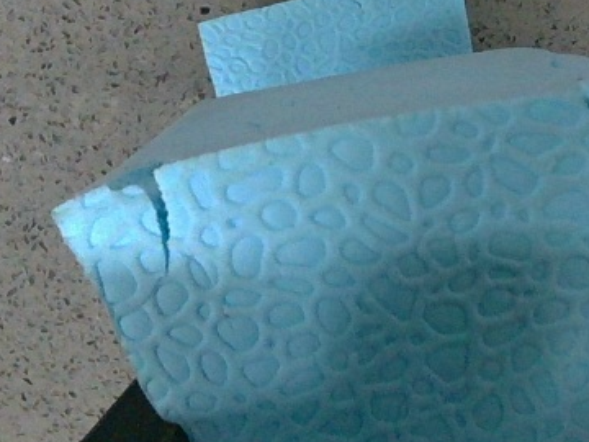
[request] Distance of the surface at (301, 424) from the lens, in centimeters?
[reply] roughly 6.9 centimeters
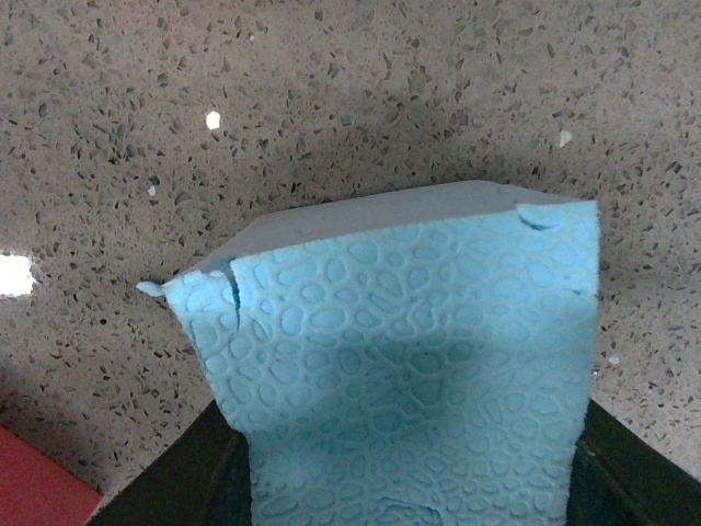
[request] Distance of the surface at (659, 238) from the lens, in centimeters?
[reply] roughly 12.5 centimeters
